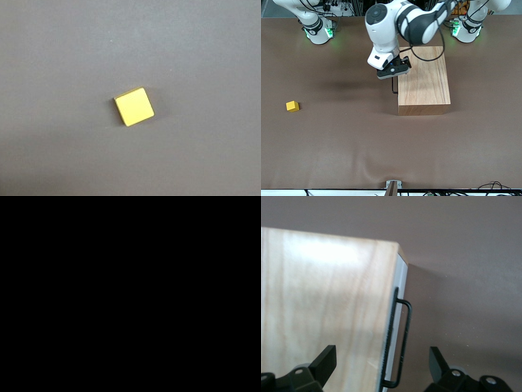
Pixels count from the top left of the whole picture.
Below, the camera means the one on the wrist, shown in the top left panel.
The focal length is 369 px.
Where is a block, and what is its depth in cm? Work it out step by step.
Pixel: (133, 107)
Opposite edges: (118, 113), (150, 100)
Span in pixels = √((150 - 118)² + (113 - 100)²) = 35 px
Real span ≈ 5.8 cm
Depth = focal length · real span / span in pixels = 369 · 5.8 / 35 = 61.1 cm
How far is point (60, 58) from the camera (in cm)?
64.1
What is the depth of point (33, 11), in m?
0.627
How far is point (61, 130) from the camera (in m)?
0.661
